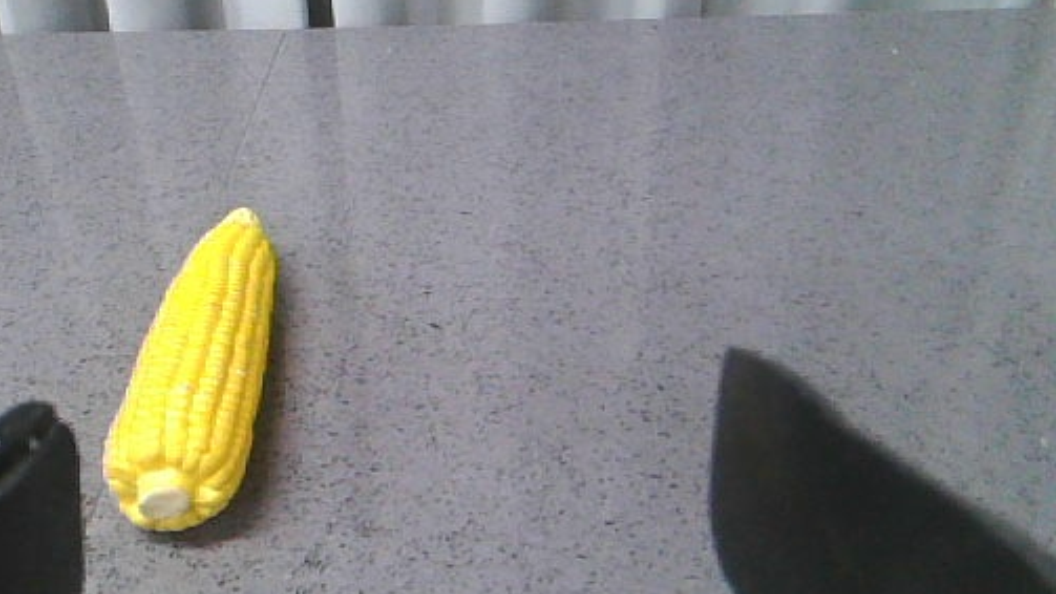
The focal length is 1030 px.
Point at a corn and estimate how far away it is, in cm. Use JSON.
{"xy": [181, 435], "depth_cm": 35.0}
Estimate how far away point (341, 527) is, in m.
0.368
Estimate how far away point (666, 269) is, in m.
0.493
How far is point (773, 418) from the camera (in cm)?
10.1
